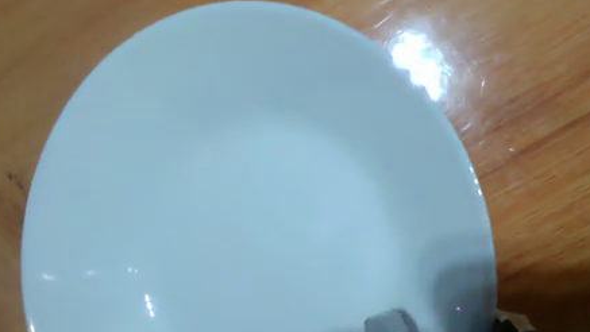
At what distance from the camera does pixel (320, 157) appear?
24.2 cm.
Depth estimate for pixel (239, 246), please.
25.2 cm.
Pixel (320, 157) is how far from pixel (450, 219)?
5.7 cm.
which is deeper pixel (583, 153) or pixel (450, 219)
Pixel (583, 153).
